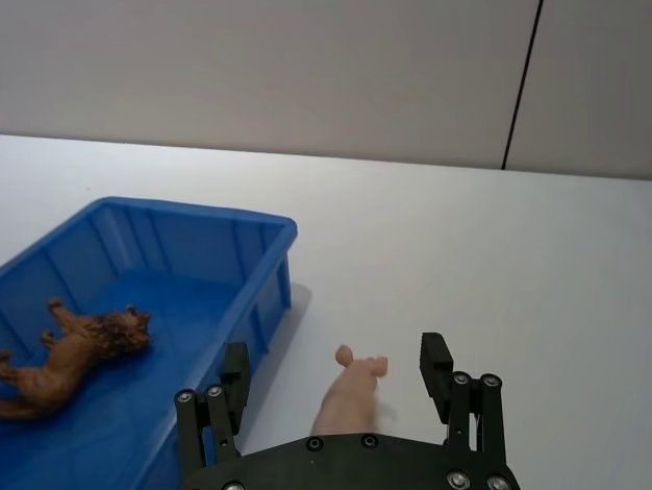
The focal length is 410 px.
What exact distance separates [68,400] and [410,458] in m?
0.251

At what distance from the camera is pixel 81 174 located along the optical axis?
1.759 feet

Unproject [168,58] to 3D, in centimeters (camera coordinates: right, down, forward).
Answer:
(-20.5, -24.2, 52.7)

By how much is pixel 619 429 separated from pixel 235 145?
518 millimetres

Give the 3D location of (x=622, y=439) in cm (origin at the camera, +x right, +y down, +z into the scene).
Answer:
(17.3, 11.3, 23.8)

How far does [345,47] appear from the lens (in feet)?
1.547

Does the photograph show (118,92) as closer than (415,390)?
No

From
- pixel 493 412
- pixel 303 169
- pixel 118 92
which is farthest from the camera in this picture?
pixel 118 92

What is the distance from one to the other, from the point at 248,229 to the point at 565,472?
0.248 metres

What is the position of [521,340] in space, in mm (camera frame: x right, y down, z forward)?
(143, 70, 299)

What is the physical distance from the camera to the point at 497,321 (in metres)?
0.314

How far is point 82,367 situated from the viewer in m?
0.263

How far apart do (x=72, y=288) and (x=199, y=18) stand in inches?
14.02

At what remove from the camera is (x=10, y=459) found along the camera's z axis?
236mm

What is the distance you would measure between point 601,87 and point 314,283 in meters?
0.369

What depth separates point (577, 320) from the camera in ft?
1.024

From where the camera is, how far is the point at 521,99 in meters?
0.459

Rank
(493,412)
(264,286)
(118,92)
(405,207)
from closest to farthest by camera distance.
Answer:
(493,412), (264,286), (405,207), (118,92)

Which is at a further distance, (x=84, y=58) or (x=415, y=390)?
(x=84, y=58)

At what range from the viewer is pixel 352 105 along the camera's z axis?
51.0 centimetres

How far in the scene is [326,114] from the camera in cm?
52.4

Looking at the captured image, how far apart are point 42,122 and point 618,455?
31.34 inches

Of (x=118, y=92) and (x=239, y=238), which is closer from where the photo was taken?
(x=239, y=238)
